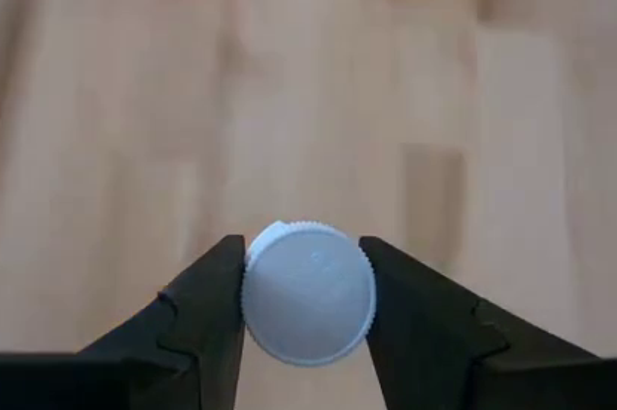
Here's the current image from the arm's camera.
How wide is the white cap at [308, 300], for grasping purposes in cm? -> Best guess: 2.3 cm.
